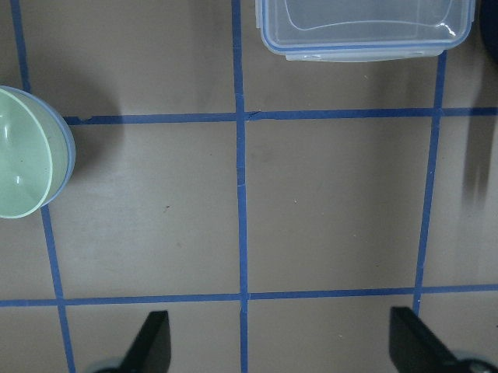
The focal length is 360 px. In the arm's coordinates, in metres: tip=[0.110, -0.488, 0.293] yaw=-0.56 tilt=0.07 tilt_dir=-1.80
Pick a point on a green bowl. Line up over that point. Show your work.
Green bowl: at (33, 147)
Spot straight below the gripper: (254, 190)
Error right in the picture ≈ -0.257 m
Error up in the picture ≈ 0.063 m
Picture right, in the arm's axes = (cos(yaw), sin(yaw)) = (cos(-0.56), sin(-0.56)) = (0.847, -0.531)
Picture up, in the arm's axes = (-sin(yaw), cos(yaw)) = (0.531, 0.847)
Move = error right * picture right + error up * picture up = -0.257 * (0.847, -0.531) + 0.063 * (0.531, 0.847) = (-0.184, 0.190) m
Target = tip + move = (0.110, -0.488) + (-0.184, 0.190) = (-0.074, -0.298) m
Length of the move = sqrt((-0.184)^2 + 0.190^2) = 0.264 m
Lined up before moving (within 0.02 m)? 0.264 >= 0.02, so no
